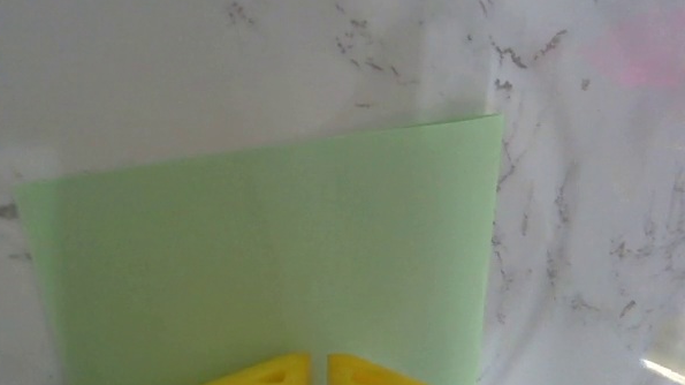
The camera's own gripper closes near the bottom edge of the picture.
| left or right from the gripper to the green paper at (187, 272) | left |
